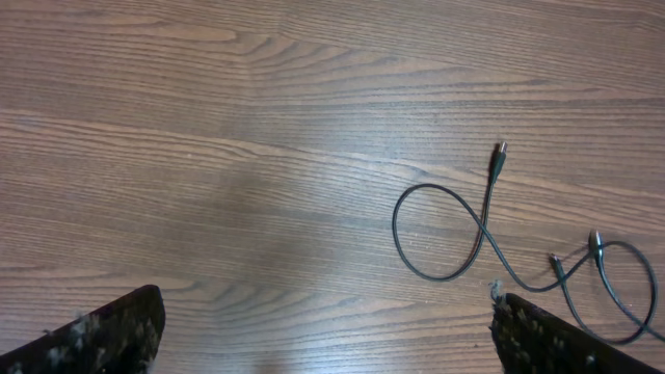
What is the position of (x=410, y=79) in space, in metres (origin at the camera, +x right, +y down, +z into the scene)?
(0.091, -0.127, 0.396)

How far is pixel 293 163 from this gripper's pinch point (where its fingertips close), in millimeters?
300

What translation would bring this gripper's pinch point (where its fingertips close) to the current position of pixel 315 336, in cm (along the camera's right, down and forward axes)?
(-2.0, 13.7, 29.3)

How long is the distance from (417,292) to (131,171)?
1.159 ft

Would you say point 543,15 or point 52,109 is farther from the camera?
point 543,15

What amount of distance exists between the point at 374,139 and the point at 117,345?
1.128ft

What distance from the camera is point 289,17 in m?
0.39

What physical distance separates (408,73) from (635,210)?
0.33m

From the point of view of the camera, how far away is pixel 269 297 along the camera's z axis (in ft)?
1.26

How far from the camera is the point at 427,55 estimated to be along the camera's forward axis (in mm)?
398

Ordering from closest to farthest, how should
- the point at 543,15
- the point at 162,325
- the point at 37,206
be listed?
the point at 162,325, the point at 37,206, the point at 543,15

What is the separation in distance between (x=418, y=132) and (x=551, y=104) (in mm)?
171

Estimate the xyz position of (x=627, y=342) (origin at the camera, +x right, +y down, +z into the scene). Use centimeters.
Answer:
(36.4, 19.2, 41.6)

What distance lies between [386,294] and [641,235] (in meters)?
0.33

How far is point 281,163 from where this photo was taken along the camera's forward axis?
385 mm

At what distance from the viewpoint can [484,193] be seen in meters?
0.40

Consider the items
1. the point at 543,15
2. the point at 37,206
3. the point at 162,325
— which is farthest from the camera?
the point at 543,15

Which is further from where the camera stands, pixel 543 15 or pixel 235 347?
pixel 543 15

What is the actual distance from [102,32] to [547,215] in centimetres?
55.8

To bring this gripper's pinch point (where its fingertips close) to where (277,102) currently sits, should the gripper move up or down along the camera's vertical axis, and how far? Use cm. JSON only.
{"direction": "up", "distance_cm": 13.1}

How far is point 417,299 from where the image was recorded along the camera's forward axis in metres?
0.40

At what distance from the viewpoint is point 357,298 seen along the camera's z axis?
392 mm

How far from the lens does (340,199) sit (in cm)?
39.0

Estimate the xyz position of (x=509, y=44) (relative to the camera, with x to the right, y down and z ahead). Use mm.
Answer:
(213, -174, 405)

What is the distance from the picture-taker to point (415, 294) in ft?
1.30

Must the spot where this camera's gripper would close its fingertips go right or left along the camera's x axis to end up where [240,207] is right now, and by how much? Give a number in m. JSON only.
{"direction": "left", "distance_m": 0.104}
